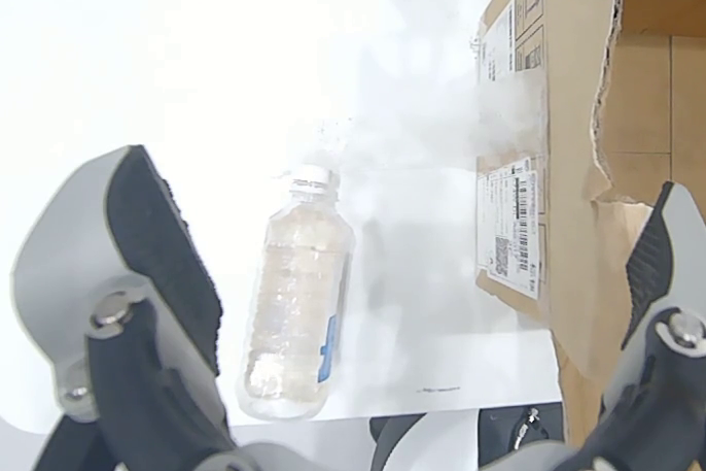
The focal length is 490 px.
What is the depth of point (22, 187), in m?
0.38
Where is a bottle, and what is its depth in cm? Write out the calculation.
Pixel: (293, 300)
Edges: (280, 418), (318, 166)
Size in pixels = sqrt((318 - 280)^2 + (418 - 166)^2) = 255 px
Real size: about 18.4 cm
Distance from the camera = focal length * real size / size in pixels = 490 * 18.4 / 255 = 35.4 cm
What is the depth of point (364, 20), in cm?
43.0
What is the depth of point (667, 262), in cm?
10.3
